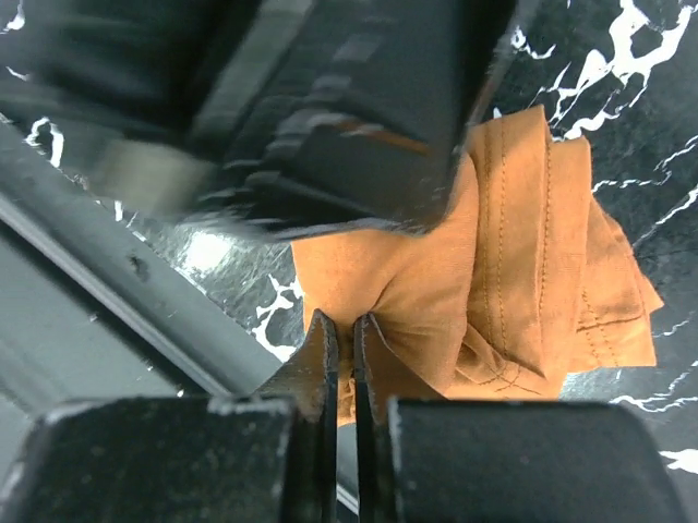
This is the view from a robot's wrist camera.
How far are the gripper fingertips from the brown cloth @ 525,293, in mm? 59 millimetres
